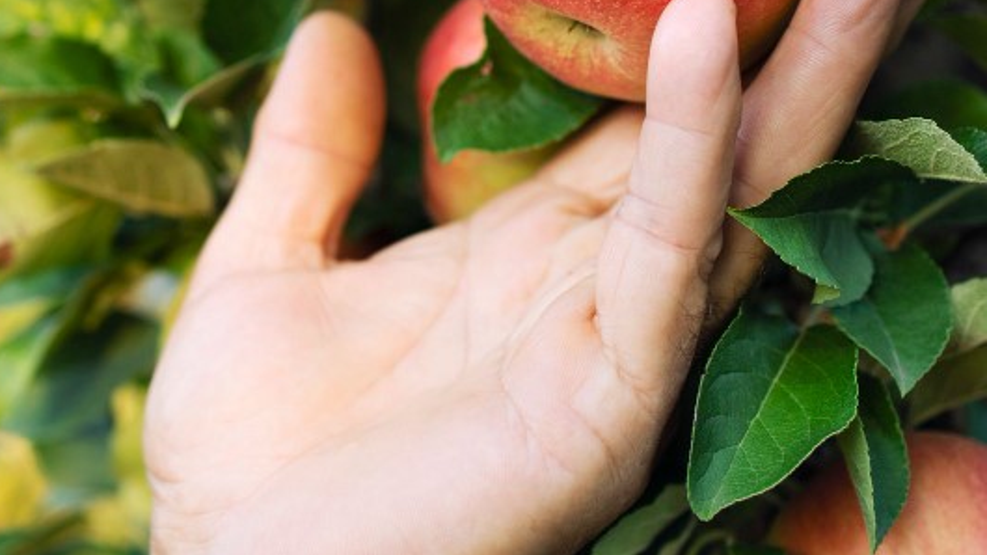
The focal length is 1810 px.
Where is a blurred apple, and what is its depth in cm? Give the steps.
Pixel: (462, 166)
Edges: (449, 8), (472, 211)
Span in pixels = √((472 − 449)² + (211 − 8)²) = 204 px
Actual span ≈ 5.0 cm
Distance = focal length × actual span / span in pixels = 1810 × 5.0 / 204 = 44.4 cm
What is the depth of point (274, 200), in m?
0.45
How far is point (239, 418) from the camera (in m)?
0.41
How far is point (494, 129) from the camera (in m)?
0.40
